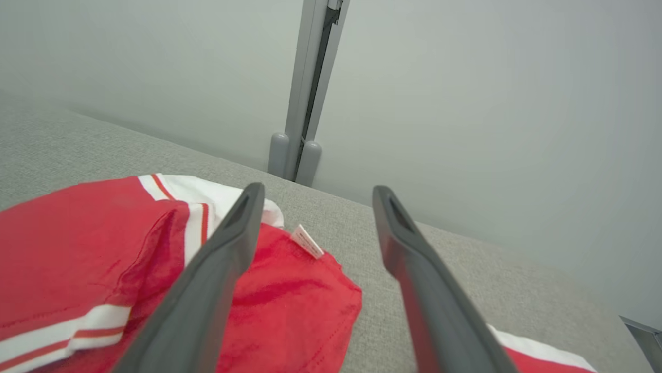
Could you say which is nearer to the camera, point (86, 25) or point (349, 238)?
point (349, 238)

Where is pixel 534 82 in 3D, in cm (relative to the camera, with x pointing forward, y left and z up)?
(40.8, -30.3, 15.5)

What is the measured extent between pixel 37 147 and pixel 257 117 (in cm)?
34.4

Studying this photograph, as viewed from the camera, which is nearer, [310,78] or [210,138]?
[310,78]

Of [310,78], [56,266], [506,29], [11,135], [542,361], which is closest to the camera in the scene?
[56,266]

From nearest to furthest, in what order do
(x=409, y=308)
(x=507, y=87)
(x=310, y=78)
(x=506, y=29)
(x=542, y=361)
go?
1. (x=409, y=308)
2. (x=542, y=361)
3. (x=506, y=29)
4. (x=507, y=87)
5. (x=310, y=78)

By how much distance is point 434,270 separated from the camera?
0.074 m

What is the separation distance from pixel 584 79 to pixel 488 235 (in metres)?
0.346

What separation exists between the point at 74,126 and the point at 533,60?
1.985 ft

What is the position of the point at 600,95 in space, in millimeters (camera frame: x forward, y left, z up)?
(398, -396, 133)

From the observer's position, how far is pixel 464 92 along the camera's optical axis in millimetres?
440

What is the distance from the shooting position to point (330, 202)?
1.035 ft

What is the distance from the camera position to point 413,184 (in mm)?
579

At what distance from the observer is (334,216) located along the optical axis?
0.292m

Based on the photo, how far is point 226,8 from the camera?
16.79 inches

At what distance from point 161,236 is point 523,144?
0.540 m

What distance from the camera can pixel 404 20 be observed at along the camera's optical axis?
0.395m

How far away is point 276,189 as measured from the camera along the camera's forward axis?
0.308m

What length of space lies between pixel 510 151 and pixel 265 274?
0.481 meters

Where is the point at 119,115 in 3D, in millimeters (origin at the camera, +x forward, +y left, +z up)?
(631, 509, 171)

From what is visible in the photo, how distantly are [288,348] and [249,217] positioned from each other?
0.412 feet

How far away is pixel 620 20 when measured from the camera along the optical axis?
33.7cm

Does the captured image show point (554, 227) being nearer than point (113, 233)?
No
